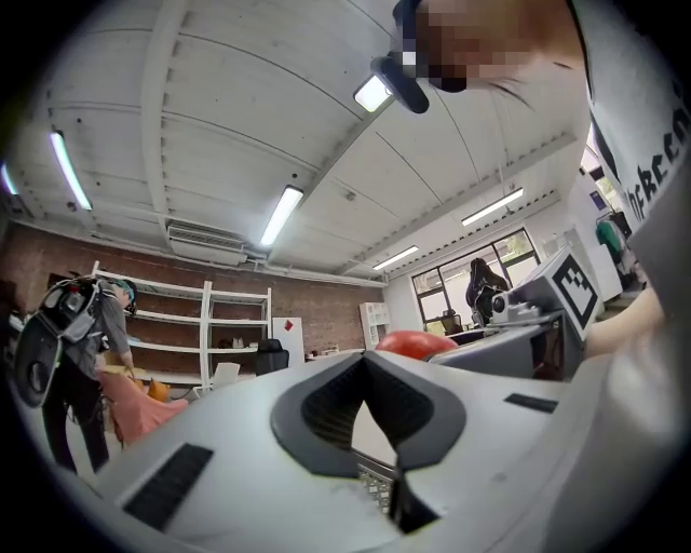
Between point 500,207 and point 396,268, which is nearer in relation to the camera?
point 500,207

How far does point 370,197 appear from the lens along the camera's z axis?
219.1cm

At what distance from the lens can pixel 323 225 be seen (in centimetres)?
261.8

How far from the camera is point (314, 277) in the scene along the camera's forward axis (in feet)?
11.892

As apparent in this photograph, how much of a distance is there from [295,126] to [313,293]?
3194mm

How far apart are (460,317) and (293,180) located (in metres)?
4.539

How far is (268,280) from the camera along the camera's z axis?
3157 millimetres

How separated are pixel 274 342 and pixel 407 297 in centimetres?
395.4

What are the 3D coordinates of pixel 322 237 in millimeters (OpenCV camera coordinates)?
(-568, -665, 2929)

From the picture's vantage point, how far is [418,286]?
190.97 inches

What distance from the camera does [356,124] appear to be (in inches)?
48.29

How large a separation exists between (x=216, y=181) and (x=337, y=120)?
150.1cm

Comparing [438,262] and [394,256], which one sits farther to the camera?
[438,262]

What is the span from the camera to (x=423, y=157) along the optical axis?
1624 mm

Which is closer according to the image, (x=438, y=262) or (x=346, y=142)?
(x=346, y=142)

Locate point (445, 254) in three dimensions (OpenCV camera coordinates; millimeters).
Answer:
(2494, -520, 4130)

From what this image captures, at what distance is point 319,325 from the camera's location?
3548mm

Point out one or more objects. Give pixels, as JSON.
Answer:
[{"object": "apple", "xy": [416, 344]}]
